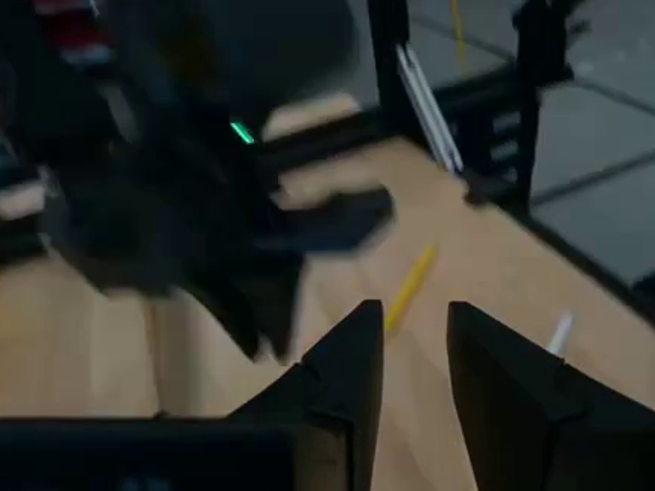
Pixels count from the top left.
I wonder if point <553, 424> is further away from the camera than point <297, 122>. no
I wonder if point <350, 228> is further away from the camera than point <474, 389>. yes
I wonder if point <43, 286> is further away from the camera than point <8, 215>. no
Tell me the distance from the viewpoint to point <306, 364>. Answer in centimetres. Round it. 8 cm
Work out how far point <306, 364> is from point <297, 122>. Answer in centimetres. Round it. 63 cm
